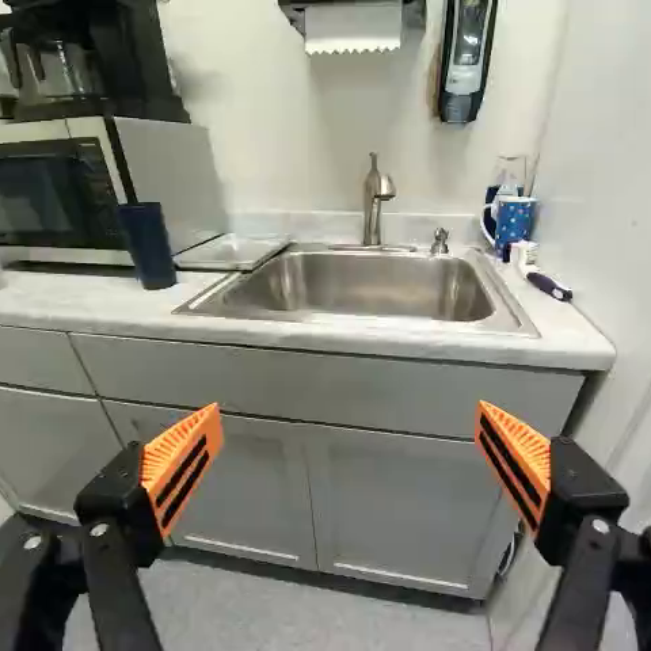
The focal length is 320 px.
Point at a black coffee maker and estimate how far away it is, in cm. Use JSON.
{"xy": [84, 57], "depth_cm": 67.1}
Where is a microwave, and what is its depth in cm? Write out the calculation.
Location: (52, 179)
Edges: (72, 118), (83, 262)
Size in pixels = √((83 - 72)² + (262 - 118)²) = 144 px
Real size ≈ 30.1 cm
Distance = focal length × real size / size in pixels = 320 × 30.1 / 144 = 66.9 cm
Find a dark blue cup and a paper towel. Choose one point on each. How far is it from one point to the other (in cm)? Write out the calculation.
Dark blue cup: at (141, 220), depth ≈ 60.9 cm
Paper towel: at (338, 26), depth ≈ 64.7 cm
Offset across the image ≈ 56.2 cm
Depth offset = 64.7 - 60.9 = 3.8 cm
Distance = √(offset across the image² + depth offset²) = √(56.2² + 3.8²) = 56.3 cm
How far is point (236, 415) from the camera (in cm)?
64.1
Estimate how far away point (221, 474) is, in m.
0.77
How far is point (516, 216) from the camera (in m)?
0.78
